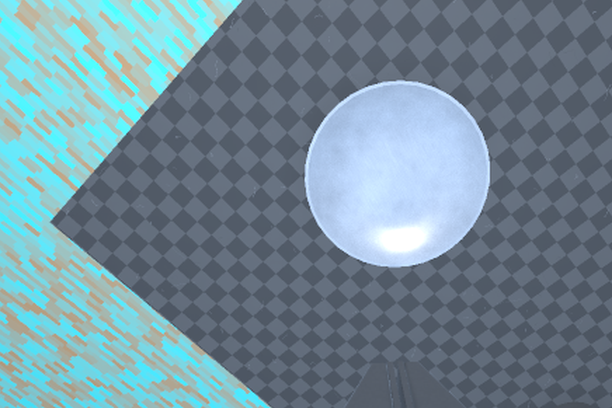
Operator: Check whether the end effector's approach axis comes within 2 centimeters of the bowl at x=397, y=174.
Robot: No.
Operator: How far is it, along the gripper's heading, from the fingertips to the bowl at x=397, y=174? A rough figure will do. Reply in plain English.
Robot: About 31 centimeters, forward only.
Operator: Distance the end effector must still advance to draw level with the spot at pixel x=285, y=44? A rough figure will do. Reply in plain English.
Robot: Around 32 centimeters to go.
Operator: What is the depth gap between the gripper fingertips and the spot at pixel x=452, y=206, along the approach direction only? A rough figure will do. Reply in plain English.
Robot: About 29 centimeters.
